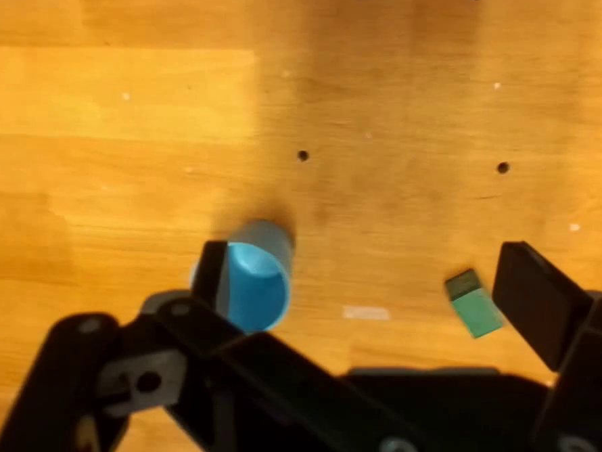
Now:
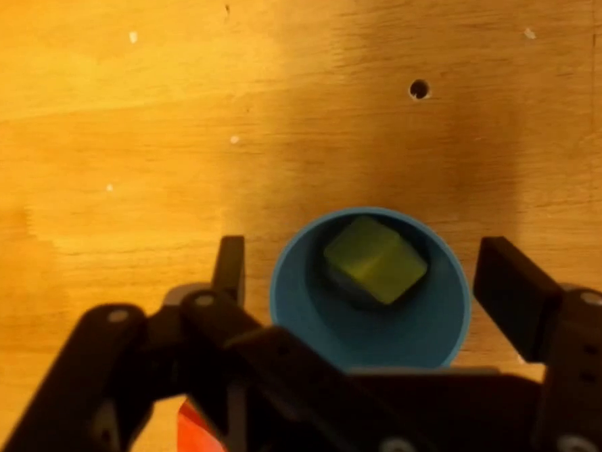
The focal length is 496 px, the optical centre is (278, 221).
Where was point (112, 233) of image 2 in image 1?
[105, 216]
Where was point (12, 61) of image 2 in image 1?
[40, 96]
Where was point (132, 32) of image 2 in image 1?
[125, 93]
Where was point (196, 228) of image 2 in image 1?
[161, 220]
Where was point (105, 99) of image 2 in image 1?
[104, 131]
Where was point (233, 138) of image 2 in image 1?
[186, 168]
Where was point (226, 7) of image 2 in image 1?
[189, 87]
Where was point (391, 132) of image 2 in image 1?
[283, 179]
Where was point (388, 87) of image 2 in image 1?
[284, 152]
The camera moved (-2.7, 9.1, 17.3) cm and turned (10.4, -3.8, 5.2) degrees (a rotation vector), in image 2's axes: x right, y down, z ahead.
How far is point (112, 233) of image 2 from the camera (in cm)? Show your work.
Match in image 1: (105, 216)
Lens distortion: small
Without the rotation = (105, 216) rotated by (-10.4, 3.8, -5.2) degrees = (143, 320)
Shift in y = 320 - 233 = 87 px
Pixels from centre = 320 - 221 = 99 px
Depth = (focal length * move down - pixels from centre * move ahead) / shift = (496 * 9.1 - 99 * 17.3) / 87 = (4513.6 - 1712.7) / 87 = 2800.9 / 87 = 32.2 cm
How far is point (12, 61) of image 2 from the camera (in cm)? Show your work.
Match in image 1: (40, 96)
Lens distortion: small
Without the rotation = (40, 96) rotated by (-10.4, 3.8, -5.2) degrees = (79, 210)
Shift in y = 210 - 61 = 149 px
Pixels from centre = 210 - 221 = -11 px
Depth = (focal length * move down - pixels from centre * move ahead) / shift = (496 * 9.1 - (-11) * 17.3) / 149 = (4513.6 - (-190.3)) / 149 = 4703.9 / 149 = 31.6 cm
